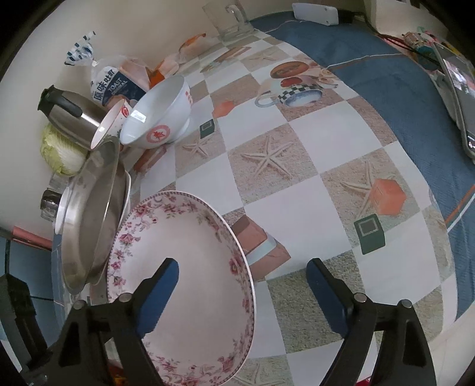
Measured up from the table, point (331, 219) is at 0.0 cm.
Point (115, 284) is 2.3 cm above the table.
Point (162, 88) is 4.8 cm above the table.
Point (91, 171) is 5.0 cm above the table.
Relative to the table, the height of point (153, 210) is 2.0 cm.
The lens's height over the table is 13.1 cm.
